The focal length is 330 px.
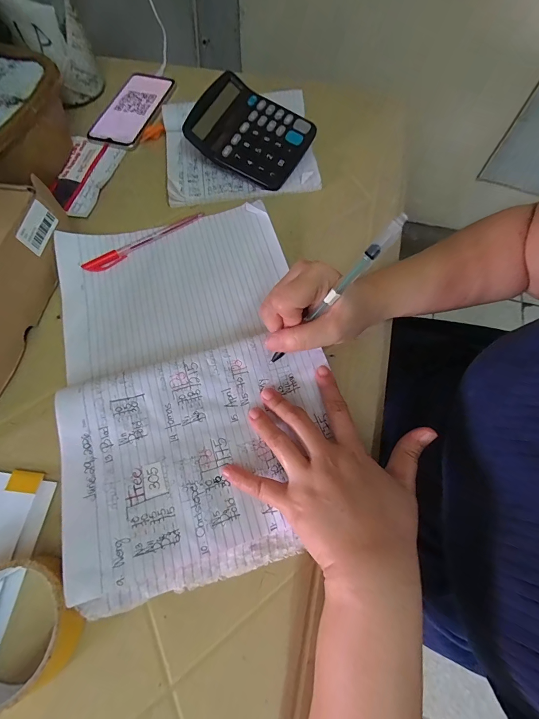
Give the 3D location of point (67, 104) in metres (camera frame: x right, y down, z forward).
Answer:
(-0.299, -0.378, 0.487)

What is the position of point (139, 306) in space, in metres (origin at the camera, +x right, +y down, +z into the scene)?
(-0.143, -0.059, 0.362)

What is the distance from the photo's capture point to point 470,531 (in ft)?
0.80

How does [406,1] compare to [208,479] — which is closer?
[208,479]

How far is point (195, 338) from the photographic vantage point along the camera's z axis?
34.4 cm

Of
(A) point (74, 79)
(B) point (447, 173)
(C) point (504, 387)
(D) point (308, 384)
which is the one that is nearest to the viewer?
(C) point (504, 387)

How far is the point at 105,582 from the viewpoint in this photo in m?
0.24

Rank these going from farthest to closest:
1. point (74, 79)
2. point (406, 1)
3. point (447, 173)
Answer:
point (447, 173), point (406, 1), point (74, 79)

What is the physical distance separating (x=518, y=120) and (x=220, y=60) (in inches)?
35.57

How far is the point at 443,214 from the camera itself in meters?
1.24

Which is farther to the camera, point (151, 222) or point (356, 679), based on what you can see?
point (151, 222)

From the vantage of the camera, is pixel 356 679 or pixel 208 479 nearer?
pixel 356 679

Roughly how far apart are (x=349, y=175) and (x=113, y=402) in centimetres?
40.3

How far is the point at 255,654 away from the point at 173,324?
0.29 metres

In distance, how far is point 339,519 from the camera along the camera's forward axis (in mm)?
225

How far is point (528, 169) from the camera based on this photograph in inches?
43.45

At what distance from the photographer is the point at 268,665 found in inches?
9.45

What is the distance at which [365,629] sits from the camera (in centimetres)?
19.2

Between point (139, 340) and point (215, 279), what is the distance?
0.359 ft

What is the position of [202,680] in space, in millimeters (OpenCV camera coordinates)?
(-48, 232, 238)

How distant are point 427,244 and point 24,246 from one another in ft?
4.25

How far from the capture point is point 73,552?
0.797 feet

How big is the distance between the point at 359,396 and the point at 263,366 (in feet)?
0.32
